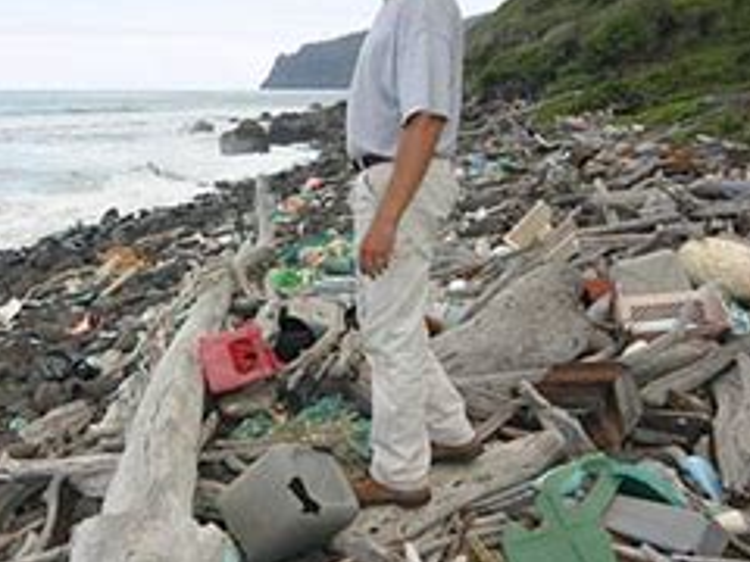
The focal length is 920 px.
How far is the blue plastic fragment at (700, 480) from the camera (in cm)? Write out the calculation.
Edges: (683, 453), (720, 502)
Actual span ~ 28.5 cm
Apparent span = sqrt((720 - 683)**2 + (502 - 453)**2) = 61 px
Depth = focal length * actual span / apparent span = 920 * 28.5 / 61 = 429.8 cm
